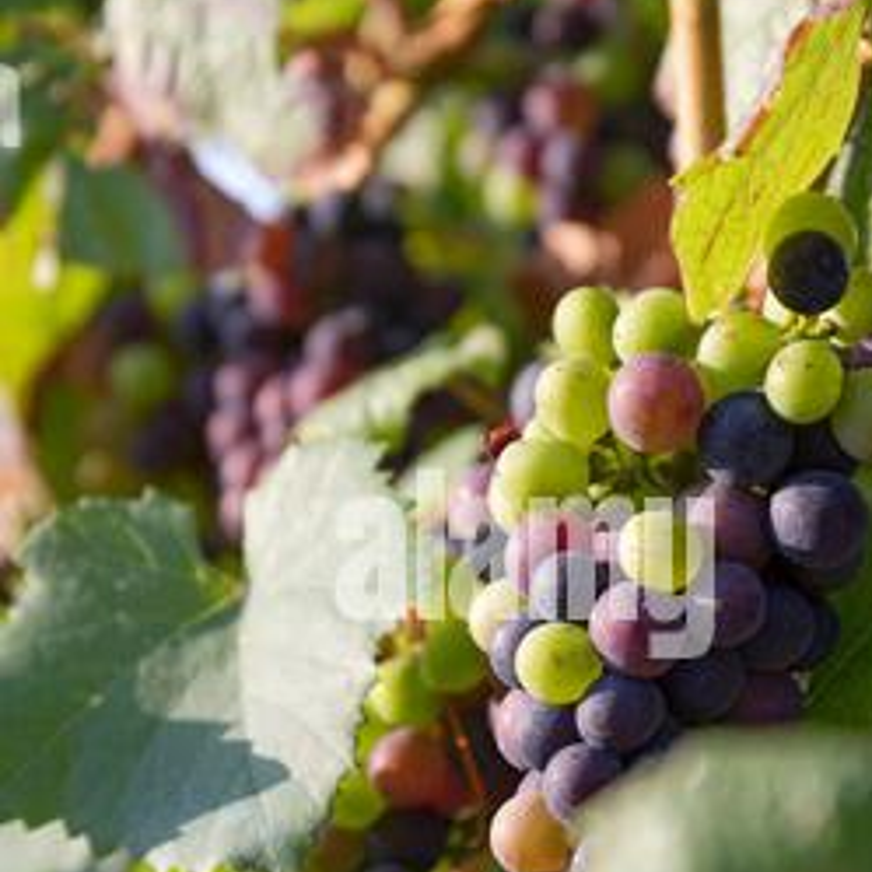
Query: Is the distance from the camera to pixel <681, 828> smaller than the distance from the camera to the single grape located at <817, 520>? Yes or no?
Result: Yes
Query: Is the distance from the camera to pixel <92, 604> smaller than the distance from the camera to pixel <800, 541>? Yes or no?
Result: No
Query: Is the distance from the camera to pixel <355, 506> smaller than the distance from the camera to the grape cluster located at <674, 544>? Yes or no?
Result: No
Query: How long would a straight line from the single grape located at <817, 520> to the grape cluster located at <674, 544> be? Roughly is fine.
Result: Approx. 2 cm
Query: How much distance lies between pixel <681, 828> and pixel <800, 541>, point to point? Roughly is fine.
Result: Approx. 16 cm
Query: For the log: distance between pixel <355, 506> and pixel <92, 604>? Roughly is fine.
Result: Approx. 6 cm
